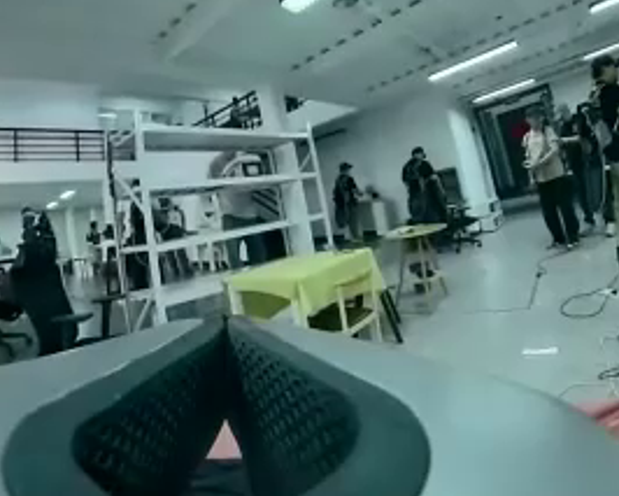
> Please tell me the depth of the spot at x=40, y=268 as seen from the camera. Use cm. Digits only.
186.9
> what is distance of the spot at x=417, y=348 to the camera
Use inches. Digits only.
101.4
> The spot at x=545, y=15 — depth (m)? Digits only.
3.694
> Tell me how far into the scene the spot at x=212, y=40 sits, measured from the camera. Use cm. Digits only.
294.5
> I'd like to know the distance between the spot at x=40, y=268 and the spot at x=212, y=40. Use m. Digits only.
2.599
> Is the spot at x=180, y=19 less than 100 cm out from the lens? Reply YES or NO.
NO
